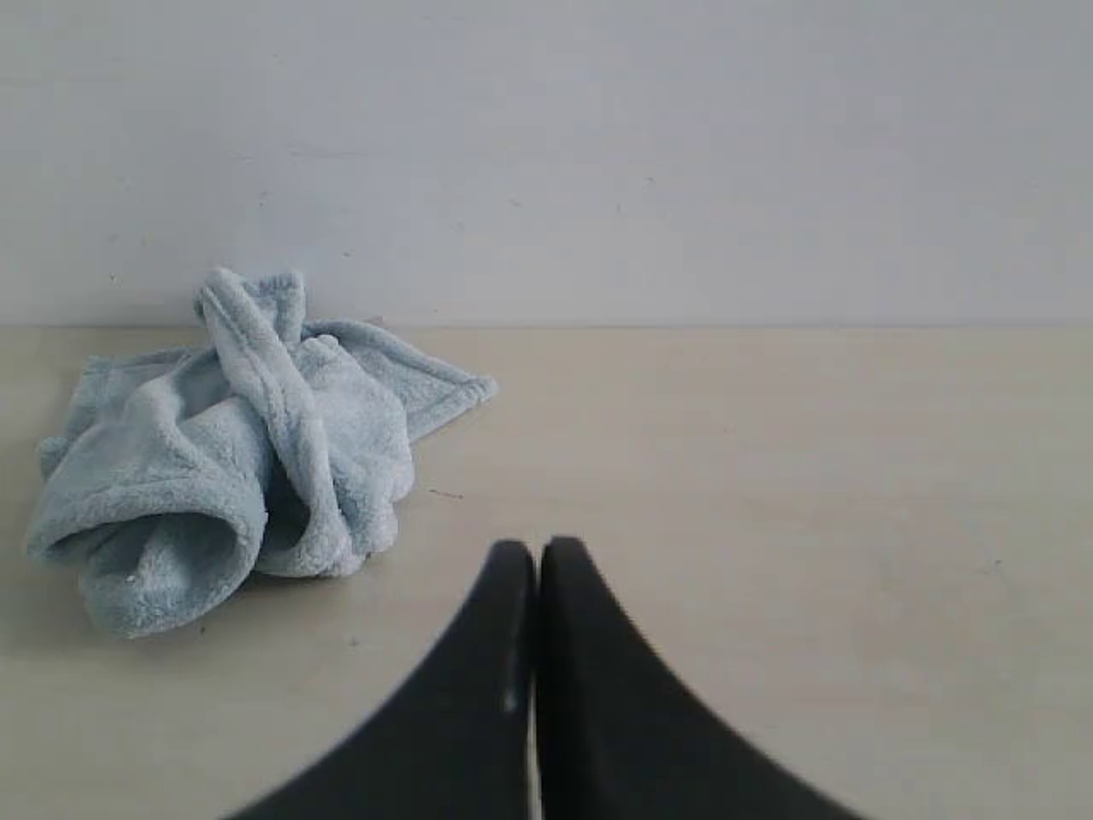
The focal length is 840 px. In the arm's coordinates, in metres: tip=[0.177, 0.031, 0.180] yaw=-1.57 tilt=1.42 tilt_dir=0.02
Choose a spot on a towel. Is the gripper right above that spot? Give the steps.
Towel: at (224, 451)
Spot straight below the gripper: below the image
Gap right in the image ≈ -0.151 m
Gap up in the image ≈ 0.230 m
Image right, in the arm's axes = (cos(yaw), sin(yaw)) = (cos(-1.57), sin(-1.57)) = (0.001, -1.000)
Image up, in the arm's axes = (-sin(yaw), cos(yaw)) = (1.000, 0.001)
Move = gap right × image right + gap up × image up = -0.151 × (0.001, -1.000) + 0.230 × (1.000, 0.001) = (0.230, 0.151) m
Goal = tip + move = (0.177, 0.031) + (0.230, 0.151) = (0.407, 0.182) m
Distance to move = √(0.230² + 0.151²) = 0.275 m
Lined up (within 0.02 m)? 0.275 ≥ 0.02, so no
